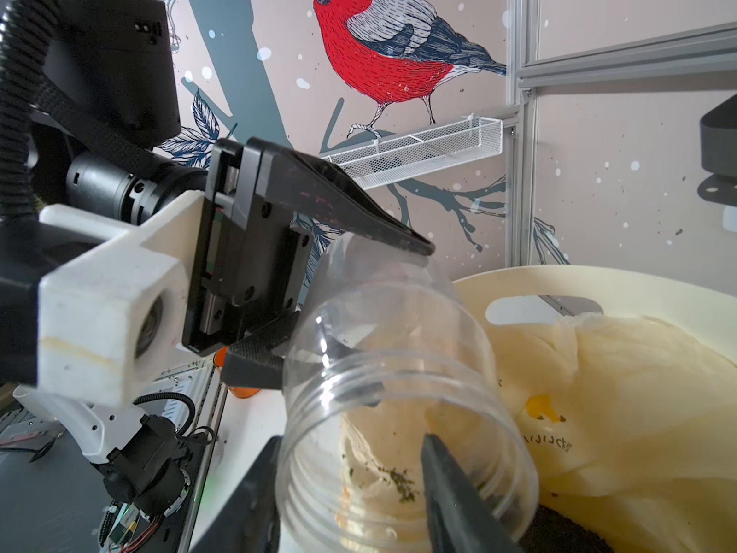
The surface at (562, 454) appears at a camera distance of thirty-two centimetres.
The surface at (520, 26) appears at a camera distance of fifty-seven centimetres.
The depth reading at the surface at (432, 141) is sixty centimetres.
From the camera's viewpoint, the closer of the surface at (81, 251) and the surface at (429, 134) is the surface at (81, 251).
